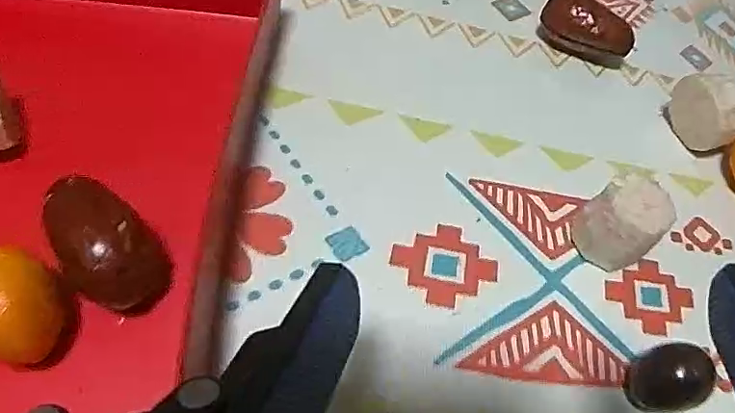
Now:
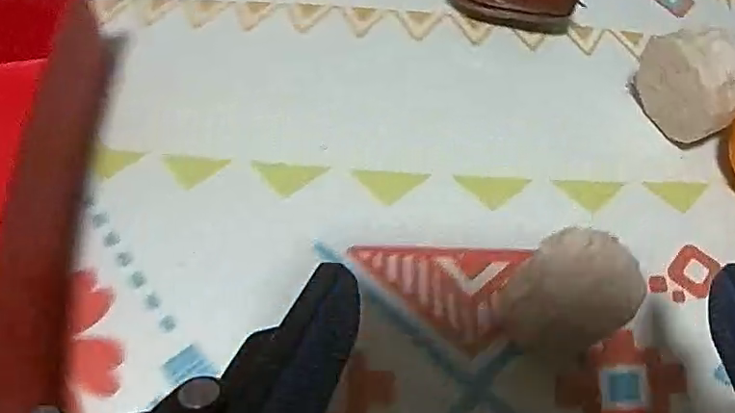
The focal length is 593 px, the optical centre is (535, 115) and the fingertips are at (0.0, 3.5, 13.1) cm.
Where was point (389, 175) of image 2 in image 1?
[496, 139]
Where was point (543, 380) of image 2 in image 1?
[597, 283]
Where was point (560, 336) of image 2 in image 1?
[610, 257]
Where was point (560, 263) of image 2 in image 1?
[611, 212]
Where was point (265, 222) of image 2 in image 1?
[408, 155]
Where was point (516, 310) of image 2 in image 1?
[581, 236]
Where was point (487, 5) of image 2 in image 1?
[570, 39]
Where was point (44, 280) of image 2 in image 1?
[234, 169]
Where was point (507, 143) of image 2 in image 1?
[576, 132]
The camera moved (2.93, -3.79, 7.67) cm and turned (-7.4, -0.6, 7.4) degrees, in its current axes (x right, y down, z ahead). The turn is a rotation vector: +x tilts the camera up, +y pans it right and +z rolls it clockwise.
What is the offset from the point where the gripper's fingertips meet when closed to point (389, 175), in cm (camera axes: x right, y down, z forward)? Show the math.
Same point in image 1: (496, 139)
Lens distortion: small
Without the rotation = (496, 139) rotated by (7.4, 0.6, -7.4) degrees = (501, 67)
Shift in x = 501 − 389 = 112 px
Pixels from centre = 501 − 535 = -34 px
Depth = (focal length × move right − pixels from centre × move ahead) ÷ shift = (593 × 2.93 − (-34) × 7.67) ÷ 112 = (1737.49 − (-260.78)) ÷ 112 = 1998.27 ÷ 112 = 17.8 cm
Right of the camera = (x − centre x) × depth ÷ focal length = (389 − 535) × 17.8 ÷ 593 = -4.4 cm
Down from the camera = (y − centre y) × depth ÷ focal length = (175 − 115) × 17.8 ÷ 593 = 1.8 cm
From the fingertips = (right, down, depth) − fingertips = (-4.4, 1.8, 17.8) − (0.0, 3.5, 13.1) = (-4.4, -1.7, 4.7) cm
Would the fingertips close on that exact spot? no
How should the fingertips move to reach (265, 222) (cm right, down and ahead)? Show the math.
Same point in image 1: (408, 155)
Lens distortion: too large to triangulate
Depth ≈ 15.2 cm
Right of the camera ≈ -7.6 cm
Down from the camera ≈ 3.0 cm
From the fingertips = (right, down, depth) − fingertips = (-7.6, 3.0, 15.2) − (0.0, 3.5, 13.1) = (-7.6, -0.5, 2.1) cm
Would the fingertips close on that exact spot? no
